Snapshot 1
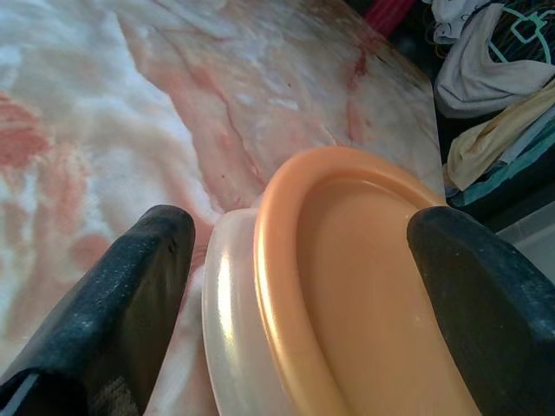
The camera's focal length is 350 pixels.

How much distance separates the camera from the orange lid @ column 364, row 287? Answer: 11.6 centimeters.
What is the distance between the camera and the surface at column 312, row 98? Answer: 31.2 centimeters.
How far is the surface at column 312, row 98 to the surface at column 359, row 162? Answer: 18.9 centimeters.
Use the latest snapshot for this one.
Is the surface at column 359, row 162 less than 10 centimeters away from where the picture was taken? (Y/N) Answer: N.
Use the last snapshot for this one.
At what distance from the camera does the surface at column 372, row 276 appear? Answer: 12.0 centimeters.
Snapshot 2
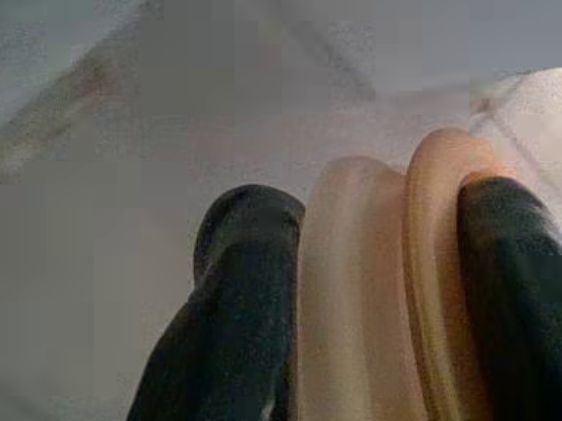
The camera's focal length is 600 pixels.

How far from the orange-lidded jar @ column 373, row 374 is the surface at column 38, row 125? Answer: 60.4 centimeters.
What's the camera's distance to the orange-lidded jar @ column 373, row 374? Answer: 6.5 centimeters.
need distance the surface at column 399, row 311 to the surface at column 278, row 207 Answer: 2.4 centimeters.
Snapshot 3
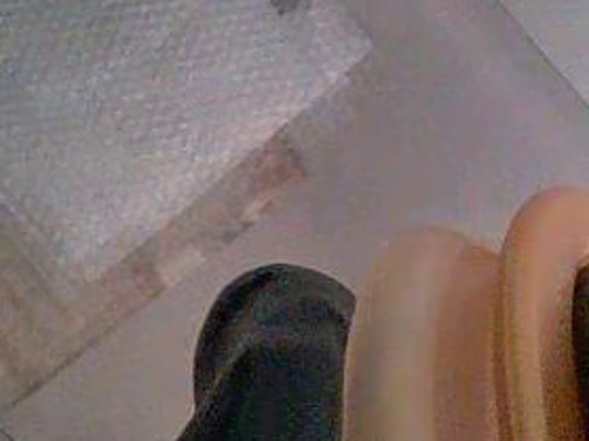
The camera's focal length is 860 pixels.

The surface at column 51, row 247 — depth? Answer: 64.7 centimeters.
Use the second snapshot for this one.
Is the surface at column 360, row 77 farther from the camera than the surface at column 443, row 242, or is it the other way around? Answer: The surface at column 360, row 77.
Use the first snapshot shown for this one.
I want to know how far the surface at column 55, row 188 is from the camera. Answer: 13.3 centimeters.
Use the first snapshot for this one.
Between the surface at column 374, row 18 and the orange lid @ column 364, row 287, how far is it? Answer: 77.8 centimeters.
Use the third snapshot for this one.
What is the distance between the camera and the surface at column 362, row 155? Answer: 63.7 centimeters.
